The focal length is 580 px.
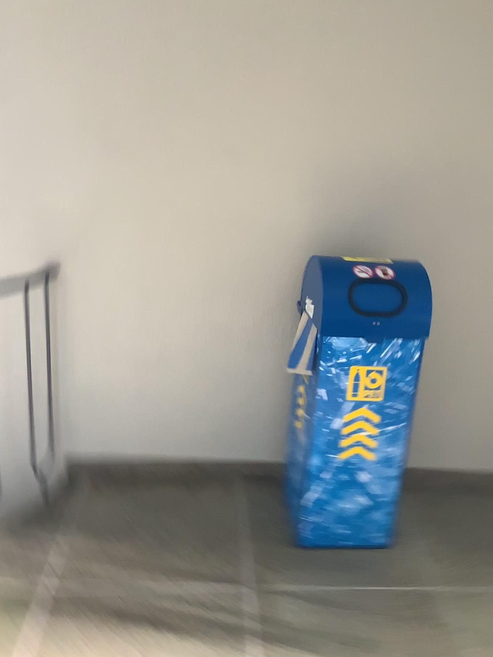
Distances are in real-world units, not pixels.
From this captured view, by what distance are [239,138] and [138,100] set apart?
1.31 feet

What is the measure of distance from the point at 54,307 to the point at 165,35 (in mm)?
1129

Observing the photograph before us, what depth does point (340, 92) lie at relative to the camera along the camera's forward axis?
220cm

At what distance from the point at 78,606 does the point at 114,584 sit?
0.13 m

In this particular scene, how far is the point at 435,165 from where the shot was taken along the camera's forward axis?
230 centimetres

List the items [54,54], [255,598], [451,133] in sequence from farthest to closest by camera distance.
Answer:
[451,133]
[54,54]
[255,598]

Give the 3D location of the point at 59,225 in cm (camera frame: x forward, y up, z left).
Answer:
(229, 40, 73)

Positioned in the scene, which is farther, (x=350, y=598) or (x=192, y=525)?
(x=192, y=525)

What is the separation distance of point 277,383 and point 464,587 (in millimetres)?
1048

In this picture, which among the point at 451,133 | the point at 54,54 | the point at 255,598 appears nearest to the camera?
the point at 255,598

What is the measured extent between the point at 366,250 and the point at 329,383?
682 mm

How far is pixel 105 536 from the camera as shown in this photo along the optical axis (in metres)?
2.23

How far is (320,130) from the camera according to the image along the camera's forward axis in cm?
224

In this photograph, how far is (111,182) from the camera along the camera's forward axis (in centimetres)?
225

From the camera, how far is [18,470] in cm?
258

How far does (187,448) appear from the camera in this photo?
2.61 m

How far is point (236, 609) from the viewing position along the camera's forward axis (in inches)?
74.8

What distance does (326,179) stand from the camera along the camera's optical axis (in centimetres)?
230

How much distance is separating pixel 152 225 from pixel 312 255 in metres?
0.65

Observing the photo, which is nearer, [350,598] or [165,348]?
[350,598]

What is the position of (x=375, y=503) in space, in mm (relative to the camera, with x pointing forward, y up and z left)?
(2174, -652, -480)

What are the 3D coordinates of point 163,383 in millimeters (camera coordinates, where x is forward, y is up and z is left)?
(2512, -237, 359)

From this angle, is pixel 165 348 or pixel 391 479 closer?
pixel 391 479
